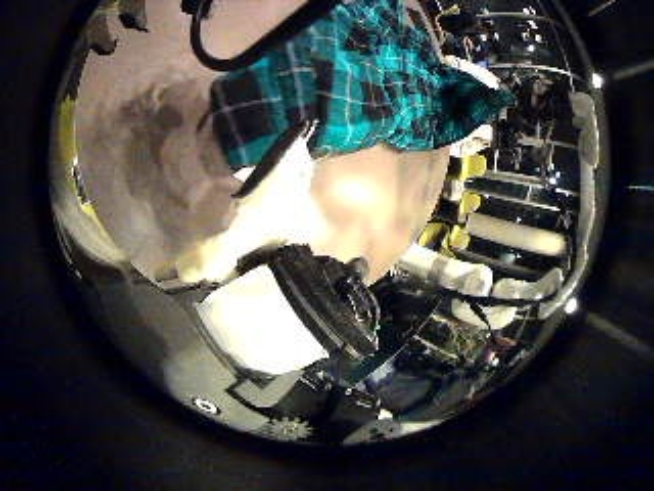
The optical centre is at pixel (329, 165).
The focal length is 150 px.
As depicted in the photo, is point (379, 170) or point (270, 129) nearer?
point (270, 129)

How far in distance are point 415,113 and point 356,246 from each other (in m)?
0.235

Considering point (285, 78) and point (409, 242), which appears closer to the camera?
point (285, 78)

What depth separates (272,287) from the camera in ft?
0.496

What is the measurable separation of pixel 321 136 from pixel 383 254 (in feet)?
0.955

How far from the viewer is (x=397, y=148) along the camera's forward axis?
0.257m

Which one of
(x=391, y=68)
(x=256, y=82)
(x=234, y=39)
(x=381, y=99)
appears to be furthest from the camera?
(x=391, y=68)

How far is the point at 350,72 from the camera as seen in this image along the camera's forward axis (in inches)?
4.53

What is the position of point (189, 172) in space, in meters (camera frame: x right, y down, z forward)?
(-0.116, 0.006, 0.099)

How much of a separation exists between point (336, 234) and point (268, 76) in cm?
19.2

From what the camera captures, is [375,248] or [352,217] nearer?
[352,217]

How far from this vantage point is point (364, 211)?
0.738 feet

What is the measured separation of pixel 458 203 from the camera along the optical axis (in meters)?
2.420

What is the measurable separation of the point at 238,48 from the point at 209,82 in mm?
41

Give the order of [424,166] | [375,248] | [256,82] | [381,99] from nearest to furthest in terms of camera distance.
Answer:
[256,82]
[381,99]
[375,248]
[424,166]

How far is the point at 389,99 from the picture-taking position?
173 millimetres

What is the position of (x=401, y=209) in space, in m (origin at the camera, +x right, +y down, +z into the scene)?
(0.149, 0.091, 0.294)

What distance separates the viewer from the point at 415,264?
38.5cm

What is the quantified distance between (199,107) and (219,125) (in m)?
0.062

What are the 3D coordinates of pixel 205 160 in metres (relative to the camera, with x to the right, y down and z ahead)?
(-0.103, -0.004, 0.106)

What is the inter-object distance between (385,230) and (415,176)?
138 mm

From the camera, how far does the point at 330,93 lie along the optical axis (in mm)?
99

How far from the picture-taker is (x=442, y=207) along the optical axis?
2.748 metres
